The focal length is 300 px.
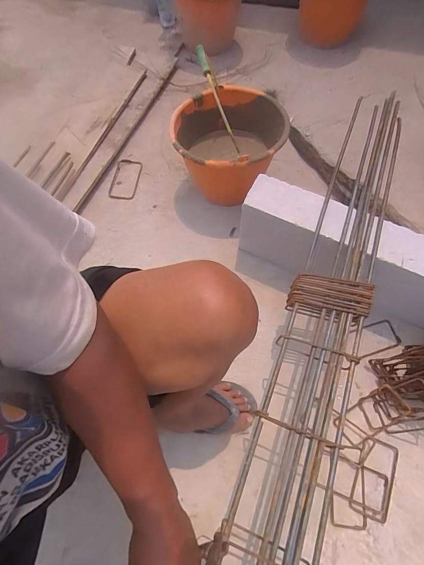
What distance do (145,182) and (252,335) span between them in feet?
2.83

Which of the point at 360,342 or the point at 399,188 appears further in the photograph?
the point at 399,188

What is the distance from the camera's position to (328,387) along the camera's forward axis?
21.27 inches

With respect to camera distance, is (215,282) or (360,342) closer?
(215,282)

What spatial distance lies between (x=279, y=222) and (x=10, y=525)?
67.5cm

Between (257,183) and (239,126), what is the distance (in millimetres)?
416

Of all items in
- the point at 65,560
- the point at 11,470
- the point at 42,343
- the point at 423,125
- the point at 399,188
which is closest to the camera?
the point at 42,343

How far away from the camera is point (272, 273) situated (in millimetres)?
888

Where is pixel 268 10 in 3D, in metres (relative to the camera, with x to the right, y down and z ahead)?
(0.323, -1.550, 1.718)

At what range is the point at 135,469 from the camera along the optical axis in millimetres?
307

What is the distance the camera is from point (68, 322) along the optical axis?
252mm

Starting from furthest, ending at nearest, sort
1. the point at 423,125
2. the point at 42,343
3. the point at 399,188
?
the point at 423,125 → the point at 399,188 → the point at 42,343

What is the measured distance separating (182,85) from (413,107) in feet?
3.11

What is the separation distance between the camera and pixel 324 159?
107.1 centimetres

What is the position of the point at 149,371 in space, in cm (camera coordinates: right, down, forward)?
(-7.2, 10.3, 34.7)

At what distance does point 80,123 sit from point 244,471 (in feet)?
4.43

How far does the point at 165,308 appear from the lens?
12.59 inches

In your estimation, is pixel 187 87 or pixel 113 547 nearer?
pixel 113 547

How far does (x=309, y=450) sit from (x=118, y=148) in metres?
1.14

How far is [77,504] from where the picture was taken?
2.161ft

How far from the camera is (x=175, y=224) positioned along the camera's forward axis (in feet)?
3.23

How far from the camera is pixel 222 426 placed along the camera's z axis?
67.8cm

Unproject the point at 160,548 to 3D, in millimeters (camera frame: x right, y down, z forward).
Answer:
(-53, 275, 311)
